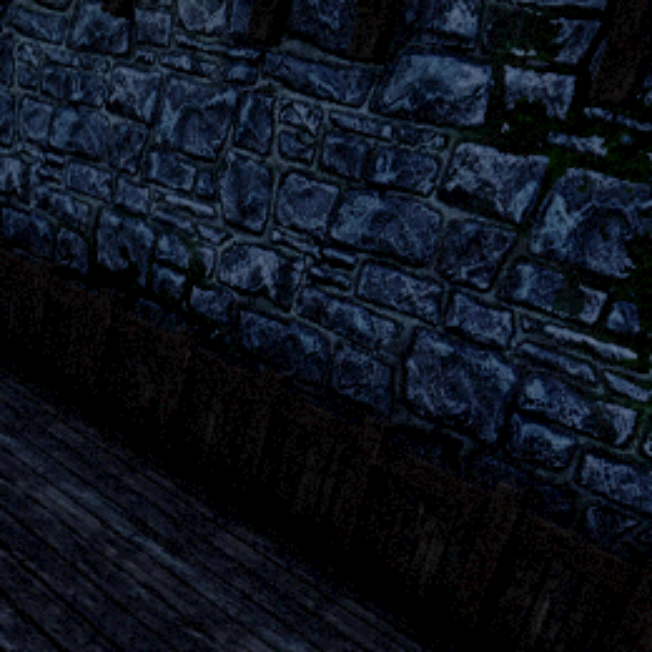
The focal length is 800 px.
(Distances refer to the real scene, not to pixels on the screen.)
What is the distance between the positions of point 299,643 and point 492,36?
3762 millimetres

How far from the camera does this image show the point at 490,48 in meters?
5.22

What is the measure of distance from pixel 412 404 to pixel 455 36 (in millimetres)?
2291

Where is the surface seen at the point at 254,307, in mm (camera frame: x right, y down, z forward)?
(-555, -97, 6344)

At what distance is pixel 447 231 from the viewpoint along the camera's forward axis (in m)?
5.34

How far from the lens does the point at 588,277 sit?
4.77 metres

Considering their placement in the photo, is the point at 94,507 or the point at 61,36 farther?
the point at 61,36

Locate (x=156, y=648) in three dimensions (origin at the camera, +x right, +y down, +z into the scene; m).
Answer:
(-0.88, 1.68, 3.91)

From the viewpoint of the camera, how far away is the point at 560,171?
193 inches

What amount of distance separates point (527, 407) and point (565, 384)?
27 cm

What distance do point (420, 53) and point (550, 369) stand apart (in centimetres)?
219

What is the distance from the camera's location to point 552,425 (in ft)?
15.9

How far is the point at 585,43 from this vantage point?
4861mm

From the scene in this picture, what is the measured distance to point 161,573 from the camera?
4667 millimetres

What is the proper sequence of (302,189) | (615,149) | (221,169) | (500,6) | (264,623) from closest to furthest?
(264,623) → (615,149) → (500,6) → (302,189) → (221,169)

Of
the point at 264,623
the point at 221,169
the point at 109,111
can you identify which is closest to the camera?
the point at 264,623

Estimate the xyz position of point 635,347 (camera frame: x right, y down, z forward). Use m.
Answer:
(1.73, 0.15, 4.58)

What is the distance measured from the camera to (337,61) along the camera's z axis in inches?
233

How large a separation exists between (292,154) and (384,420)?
83.7 inches

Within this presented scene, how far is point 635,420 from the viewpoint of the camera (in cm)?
455

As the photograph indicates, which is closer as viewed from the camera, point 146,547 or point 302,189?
point 146,547

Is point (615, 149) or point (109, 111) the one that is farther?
point (109, 111)

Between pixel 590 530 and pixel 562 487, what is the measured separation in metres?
0.30
